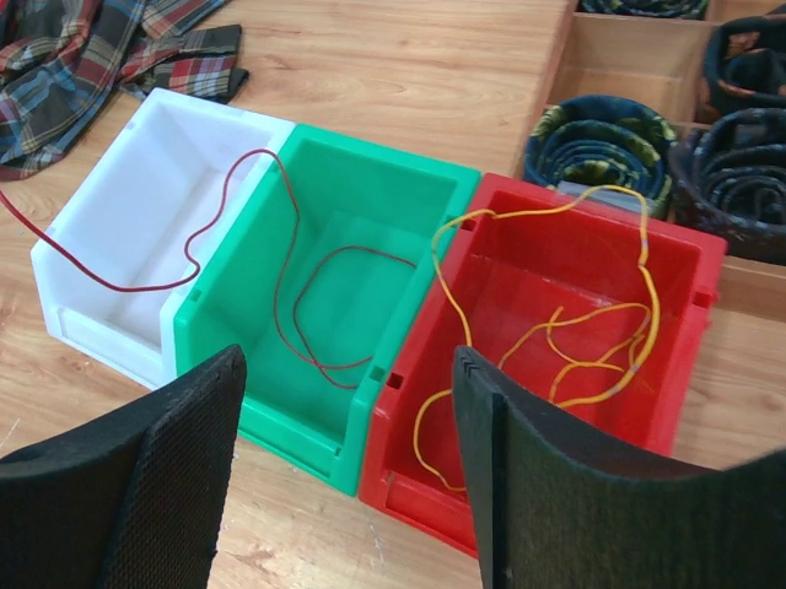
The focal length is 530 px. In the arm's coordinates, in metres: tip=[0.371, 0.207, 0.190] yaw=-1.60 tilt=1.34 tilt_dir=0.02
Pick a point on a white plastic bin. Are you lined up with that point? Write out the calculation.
White plastic bin: at (146, 199)
Going straight down, the gripper lands at: (410, 446)
Offset right in the picture ≈ -0.188 m
Offset up in the picture ≈ 0.182 m
Picture right, in the arm's axes = (cos(yaw), sin(yaw)) = (cos(-1.60), sin(-1.60)) = (-0.029, -1.000)
Picture up, in the arm's axes = (-sin(yaw), cos(yaw)) = (1.000, -0.029)
Move = offset right * picture right + offset up * picture up = -0.188 * (-0.029, -1.000) + 0.182 * (1.000, -0.029) = (0.187, 0.183) m
Goal = tip + move = (0.371, 0.207) + (0.187, 0.183) = (0.558, 0.390) m
Length of the move = sqrt(0.187^2 + 0.183^2) = 0.262 m
Lined up (within 0.02 m)? 0.262 >= 0.02, so no
